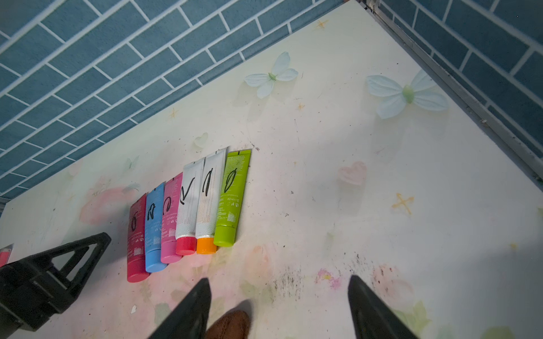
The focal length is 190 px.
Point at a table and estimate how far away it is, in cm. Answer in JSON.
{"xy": [288, 282], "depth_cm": 24.5}
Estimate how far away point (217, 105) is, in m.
0.434
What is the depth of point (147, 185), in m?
0.419
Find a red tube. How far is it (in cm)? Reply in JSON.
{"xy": [136, 232], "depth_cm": 34.3}
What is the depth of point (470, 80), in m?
0.289
